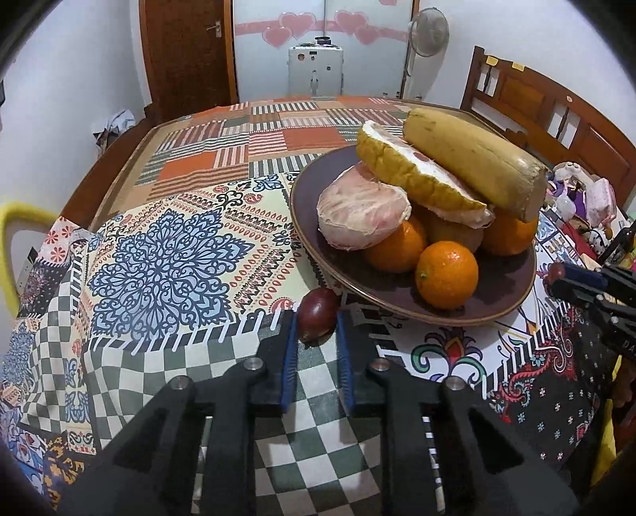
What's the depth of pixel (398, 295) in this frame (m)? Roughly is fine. 0.12 meters
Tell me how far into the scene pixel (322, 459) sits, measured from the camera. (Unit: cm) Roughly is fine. 8 centimeters
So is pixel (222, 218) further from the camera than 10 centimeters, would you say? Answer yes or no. yes
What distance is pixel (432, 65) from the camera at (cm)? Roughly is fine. 131 centimeters
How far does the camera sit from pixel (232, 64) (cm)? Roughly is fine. 131 centimeters
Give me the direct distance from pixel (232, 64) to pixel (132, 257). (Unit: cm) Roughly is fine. 189 centimeters
